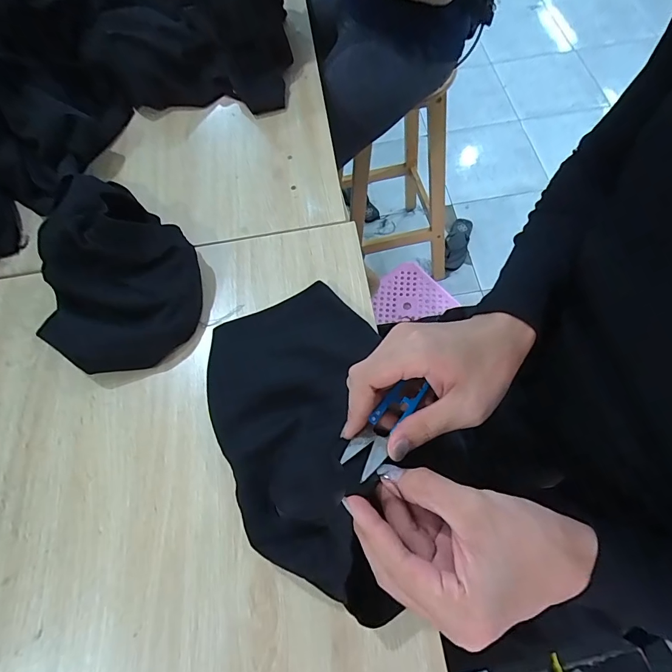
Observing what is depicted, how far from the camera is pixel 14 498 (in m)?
0.46

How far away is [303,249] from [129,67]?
49.9 centimetres

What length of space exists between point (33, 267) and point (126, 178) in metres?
0.20

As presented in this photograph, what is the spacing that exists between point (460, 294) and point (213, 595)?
50.09 inches

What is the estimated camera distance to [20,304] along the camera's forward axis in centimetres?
55.9

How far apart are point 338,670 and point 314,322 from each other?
1.169 feet

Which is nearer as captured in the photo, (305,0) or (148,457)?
(148,457)

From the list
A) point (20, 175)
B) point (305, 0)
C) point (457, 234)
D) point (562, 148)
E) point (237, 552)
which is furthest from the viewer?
point (562, 148)

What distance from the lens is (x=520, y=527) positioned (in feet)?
0.81

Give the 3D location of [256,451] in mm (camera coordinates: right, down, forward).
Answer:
(-88, 128, 440)

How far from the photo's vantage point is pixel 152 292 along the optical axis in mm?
499

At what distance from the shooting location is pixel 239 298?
54.5 cm

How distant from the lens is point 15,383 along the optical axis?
51.8 cm

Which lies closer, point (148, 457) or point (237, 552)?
point (237, 552)

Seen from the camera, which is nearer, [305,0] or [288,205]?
[288,205]

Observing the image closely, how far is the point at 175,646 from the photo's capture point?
38.6cm

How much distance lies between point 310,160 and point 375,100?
0.22m

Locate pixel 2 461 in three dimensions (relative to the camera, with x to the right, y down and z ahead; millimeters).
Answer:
(-399, 150, 475)

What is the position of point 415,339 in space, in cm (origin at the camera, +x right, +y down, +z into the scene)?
(5.7, 0.3, 28.7)

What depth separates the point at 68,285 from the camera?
50.4 centimetres

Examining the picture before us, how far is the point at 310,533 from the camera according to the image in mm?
343

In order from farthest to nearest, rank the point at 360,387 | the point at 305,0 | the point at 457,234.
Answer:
the point at 457,234 > the point at 305,0 > the point at 360,387

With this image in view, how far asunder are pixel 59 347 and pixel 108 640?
339mm
